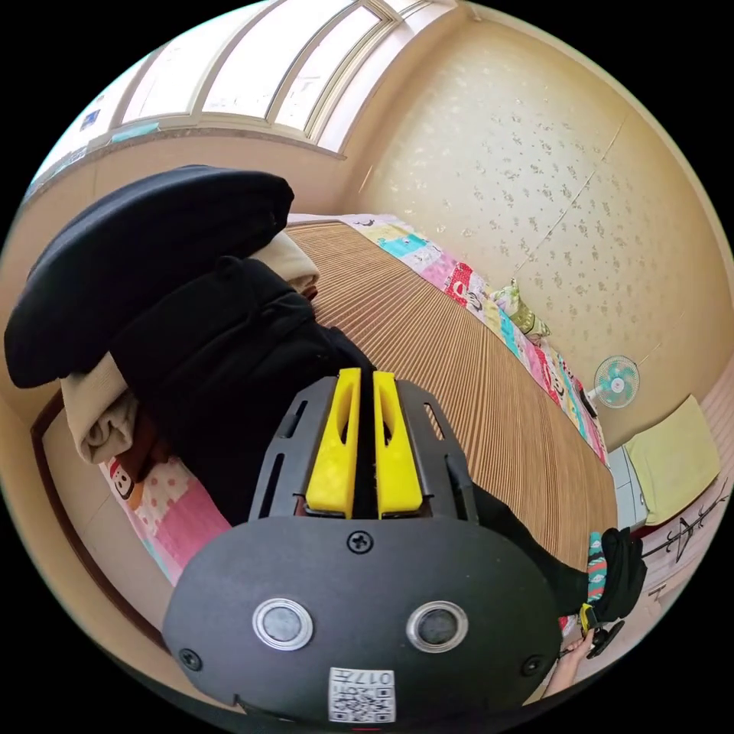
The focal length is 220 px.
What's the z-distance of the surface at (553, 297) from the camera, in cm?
120.4 cm

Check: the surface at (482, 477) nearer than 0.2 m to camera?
no

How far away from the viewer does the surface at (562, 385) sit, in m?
1.013 m

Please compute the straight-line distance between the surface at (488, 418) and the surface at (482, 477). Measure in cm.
16.6 cm

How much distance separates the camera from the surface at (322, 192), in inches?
49.6 in

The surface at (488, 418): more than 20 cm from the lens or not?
yes

